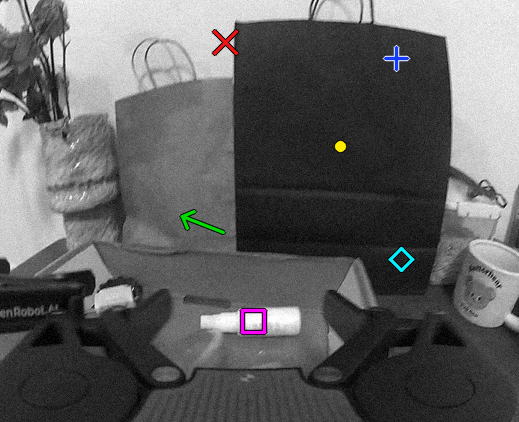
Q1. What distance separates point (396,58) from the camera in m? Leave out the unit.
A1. 0.240

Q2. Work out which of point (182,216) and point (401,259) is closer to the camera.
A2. point (401,259)

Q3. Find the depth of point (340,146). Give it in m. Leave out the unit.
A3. 0.283

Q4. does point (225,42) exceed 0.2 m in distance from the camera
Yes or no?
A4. Yes

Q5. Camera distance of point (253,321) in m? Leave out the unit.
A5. 0.246

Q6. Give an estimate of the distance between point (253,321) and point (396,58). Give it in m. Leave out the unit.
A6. 0.313

